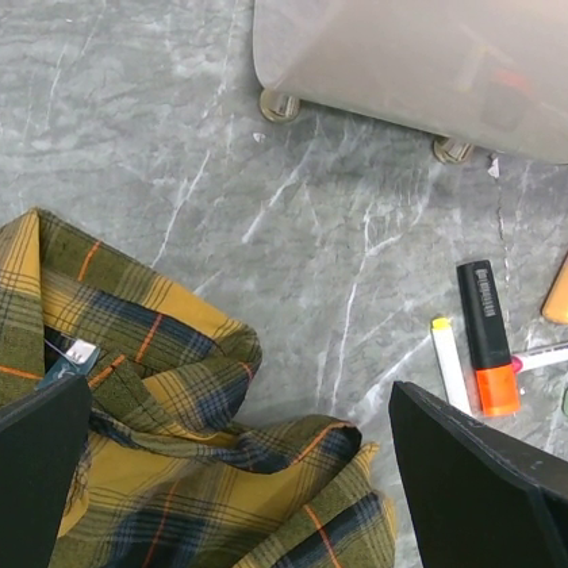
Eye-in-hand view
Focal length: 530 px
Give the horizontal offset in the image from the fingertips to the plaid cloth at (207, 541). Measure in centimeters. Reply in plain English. The sideways correction needed to align the end effector with the plaid cloth at (207, 541) is 2.2 cm to the left.
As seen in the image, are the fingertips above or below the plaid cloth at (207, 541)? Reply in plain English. In the image, the fingertips are above the plaid cloth at (207, 541).
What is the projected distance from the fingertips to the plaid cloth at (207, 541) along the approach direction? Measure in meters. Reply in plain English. The approach depth from the fingertips to the plaid cloth at (207, 541) is about 0.010 m.
